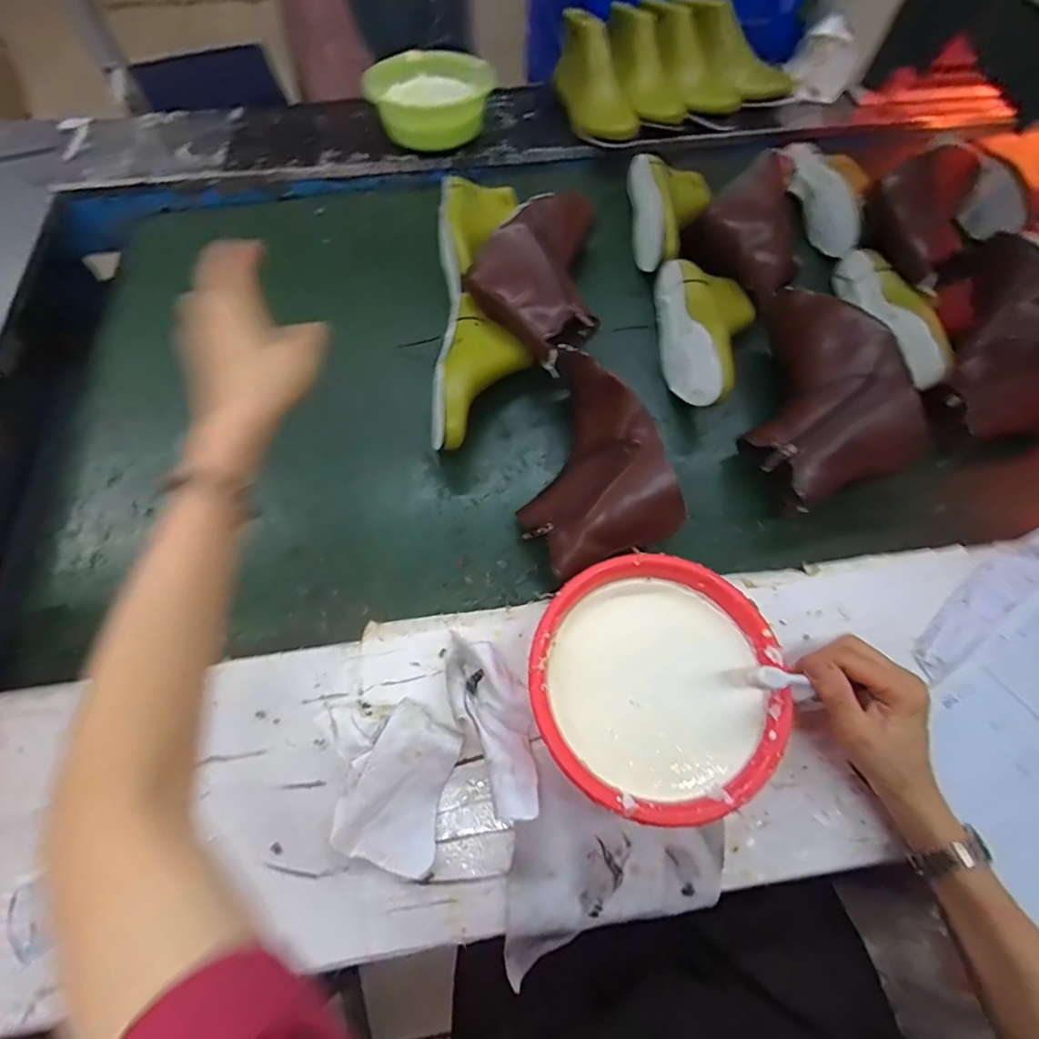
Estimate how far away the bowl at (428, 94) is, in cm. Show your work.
Edge pixels: (361, 87), (495, 87)
Physical size: about 21.3 cm
Size in the image = 495 - 361 = 134 px
Focal length: about 510 px
Depth = focal length * physical size / size in the image = 510 * 21.3 / 134 = 81.1 cm
